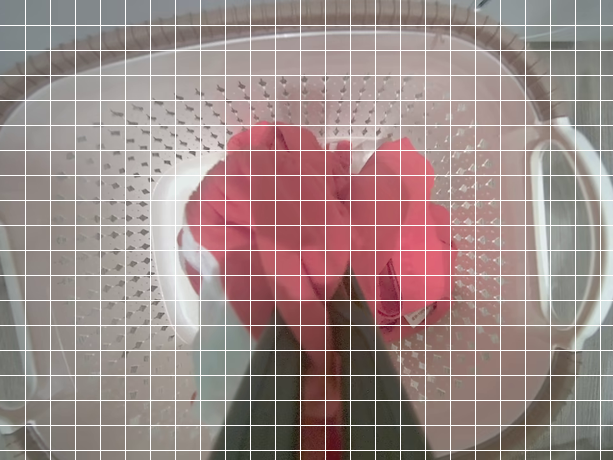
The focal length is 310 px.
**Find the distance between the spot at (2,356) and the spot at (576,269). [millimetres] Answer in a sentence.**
It's about 601 mm.

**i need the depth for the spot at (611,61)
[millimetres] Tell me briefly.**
Looks like 297 mm.

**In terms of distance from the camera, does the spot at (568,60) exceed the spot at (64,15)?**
yes

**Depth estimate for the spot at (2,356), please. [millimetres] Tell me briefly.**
Estimated at 307 mm.

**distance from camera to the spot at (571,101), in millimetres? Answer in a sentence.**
I'd estimate 299 mm.

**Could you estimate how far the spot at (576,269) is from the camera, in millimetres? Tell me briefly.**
Somewhere near 315 mm.

